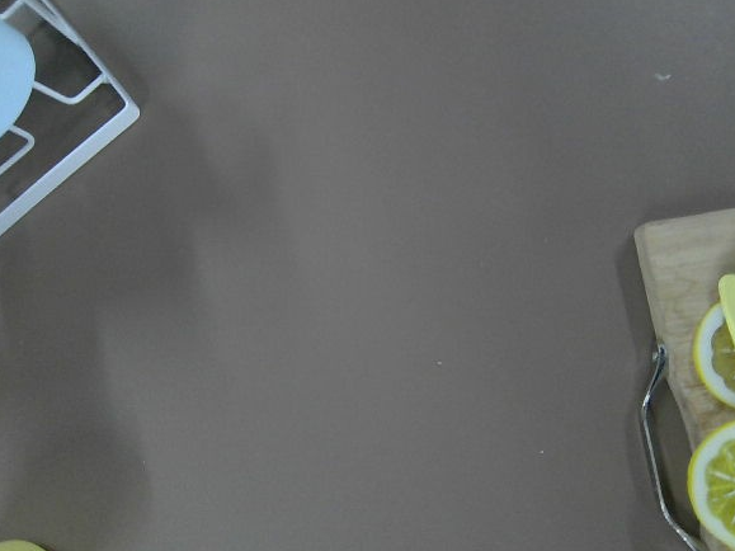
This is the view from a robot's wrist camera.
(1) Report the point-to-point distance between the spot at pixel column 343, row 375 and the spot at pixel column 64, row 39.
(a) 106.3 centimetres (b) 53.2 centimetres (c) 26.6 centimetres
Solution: c
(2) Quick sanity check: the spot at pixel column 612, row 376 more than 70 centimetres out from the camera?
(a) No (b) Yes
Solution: a
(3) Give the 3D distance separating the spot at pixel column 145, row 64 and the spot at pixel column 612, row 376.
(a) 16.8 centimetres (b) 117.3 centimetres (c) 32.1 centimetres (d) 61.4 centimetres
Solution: c
